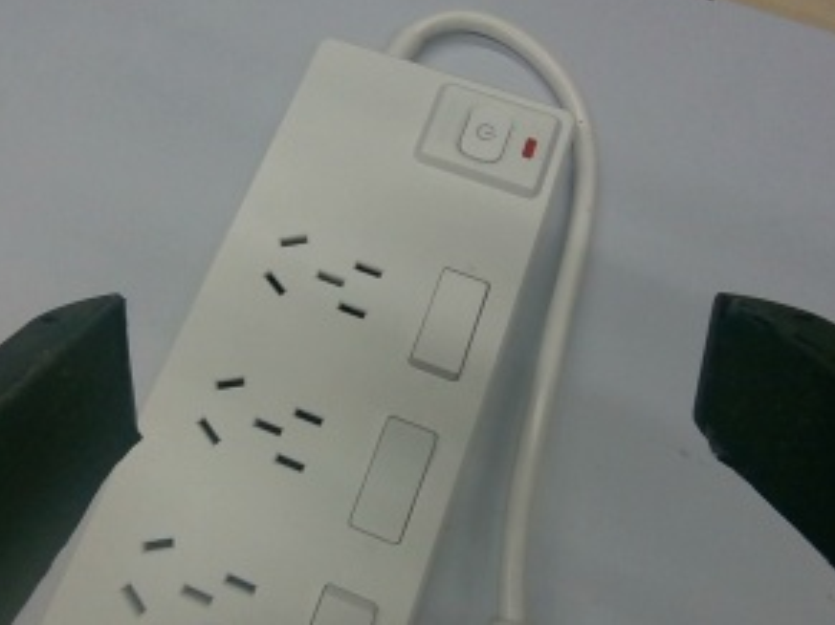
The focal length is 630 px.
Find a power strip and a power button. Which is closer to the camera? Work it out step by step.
Power strip: at (274, 503), depth ≈ 15.8 cm
Power button: at (489, 127), depth ≈ 18.6 cm
Compare the depths: 15.8 < 18.6
Answer: power strip
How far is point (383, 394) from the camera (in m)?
0.17
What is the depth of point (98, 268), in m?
0.20
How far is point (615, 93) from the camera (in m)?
0.22
